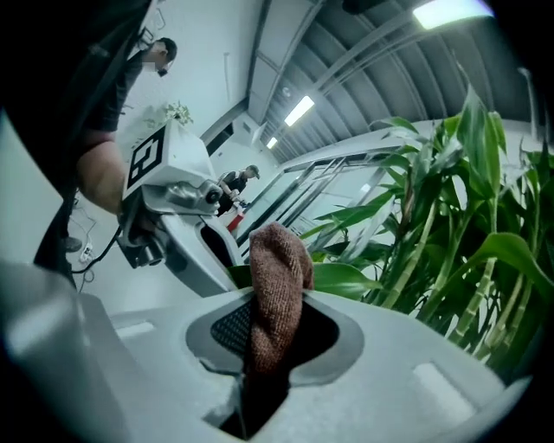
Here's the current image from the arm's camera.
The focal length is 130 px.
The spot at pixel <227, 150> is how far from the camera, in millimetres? Approximately 3874 mm
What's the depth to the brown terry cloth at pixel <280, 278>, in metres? Approximately 0.078 m
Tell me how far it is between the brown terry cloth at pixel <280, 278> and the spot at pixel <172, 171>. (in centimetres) Approximately 11.6 cm
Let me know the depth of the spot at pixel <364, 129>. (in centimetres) Approximately 169.3 cm
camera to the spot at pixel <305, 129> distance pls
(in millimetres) Approximately 2779 mm
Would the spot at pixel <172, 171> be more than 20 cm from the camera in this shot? Nope
